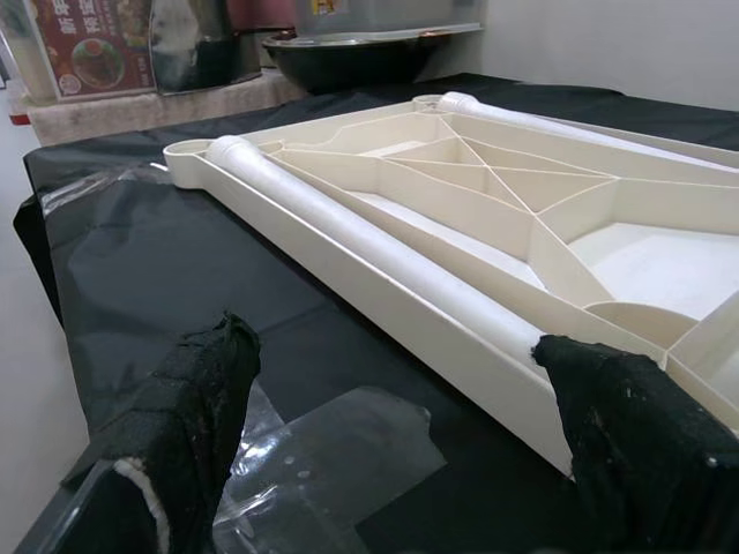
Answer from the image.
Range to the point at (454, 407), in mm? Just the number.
208
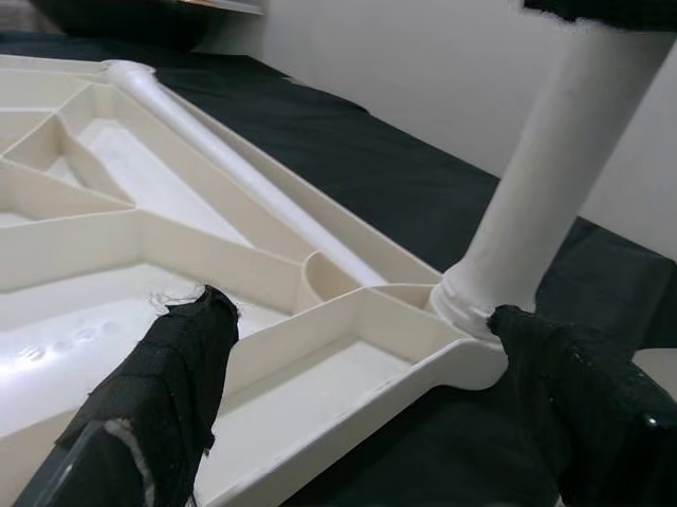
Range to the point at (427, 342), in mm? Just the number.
238
